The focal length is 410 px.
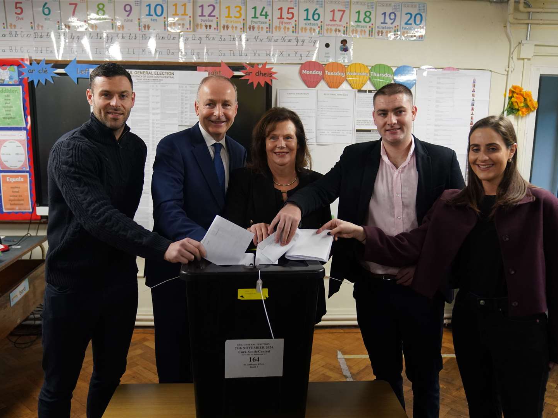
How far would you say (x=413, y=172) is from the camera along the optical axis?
5.17 ft

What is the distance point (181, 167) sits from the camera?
64.3 inches

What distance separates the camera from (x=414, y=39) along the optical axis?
2944mm

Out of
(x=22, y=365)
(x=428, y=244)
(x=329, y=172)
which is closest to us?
(x=428, y=244)

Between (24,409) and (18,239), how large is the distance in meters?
1.10

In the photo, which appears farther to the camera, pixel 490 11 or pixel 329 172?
pixel 490 11

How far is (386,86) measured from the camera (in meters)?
1.53

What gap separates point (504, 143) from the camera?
127 cm

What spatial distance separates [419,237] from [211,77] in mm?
1004

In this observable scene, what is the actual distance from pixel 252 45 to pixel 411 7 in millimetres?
1155

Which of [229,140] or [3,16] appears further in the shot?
[3,16]

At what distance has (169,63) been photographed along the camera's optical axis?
2875 millimetres

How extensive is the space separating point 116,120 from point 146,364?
1.75 metres

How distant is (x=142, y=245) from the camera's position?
126 cm

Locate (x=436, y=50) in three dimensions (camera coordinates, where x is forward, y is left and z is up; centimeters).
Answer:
(296, -113, 114)

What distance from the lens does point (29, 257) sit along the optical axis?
309 centimetres

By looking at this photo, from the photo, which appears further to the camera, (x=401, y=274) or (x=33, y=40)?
(x=33, y=40)

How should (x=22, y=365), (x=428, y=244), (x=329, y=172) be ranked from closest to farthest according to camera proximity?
(x=428, y=244), (x=329, y=172), (x=22, y=365)

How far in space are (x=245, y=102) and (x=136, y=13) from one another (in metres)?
0.96

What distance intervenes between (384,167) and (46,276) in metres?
1.33

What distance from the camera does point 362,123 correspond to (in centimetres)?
301

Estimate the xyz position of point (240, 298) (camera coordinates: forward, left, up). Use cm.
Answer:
(99, 9, -22)

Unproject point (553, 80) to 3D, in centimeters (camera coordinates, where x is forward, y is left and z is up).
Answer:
(432, -288, 135)
